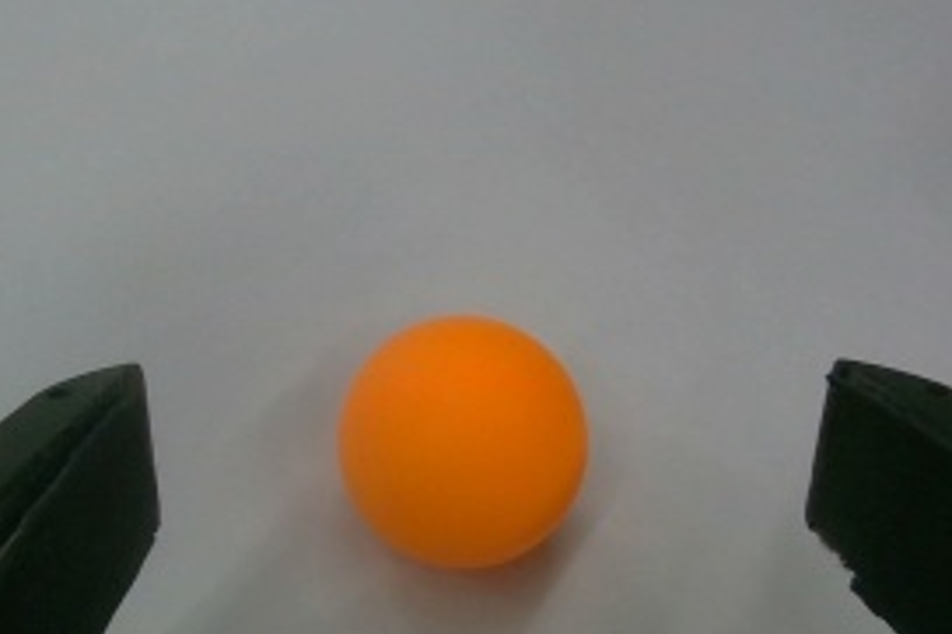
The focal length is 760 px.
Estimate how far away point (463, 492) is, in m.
0.108
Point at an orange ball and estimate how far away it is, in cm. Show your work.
Position in the image: (460, 422)
Edge pixels: (463, 317), (463, 565)
Span in pixels = 565 - 317 = 248 px
Real span ~ 3.8 cm
Depth = focal length * real span / span in pixels = 760 * 3.8 / 248 = 11.6 cm
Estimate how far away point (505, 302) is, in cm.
16.9
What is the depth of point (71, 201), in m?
0.176
